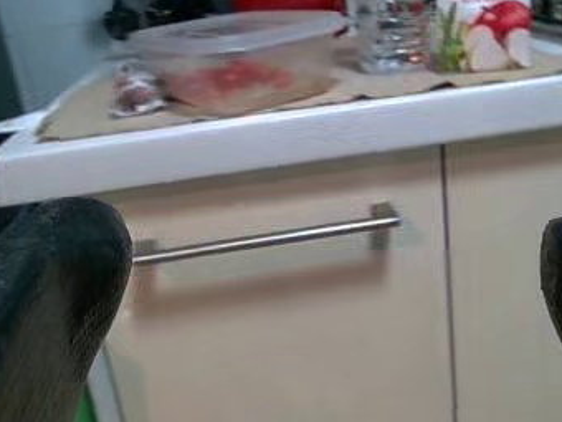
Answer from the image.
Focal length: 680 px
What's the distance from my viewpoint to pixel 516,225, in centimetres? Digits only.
54.4
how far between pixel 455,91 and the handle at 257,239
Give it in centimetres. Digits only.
18.3
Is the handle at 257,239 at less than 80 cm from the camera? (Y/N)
Y
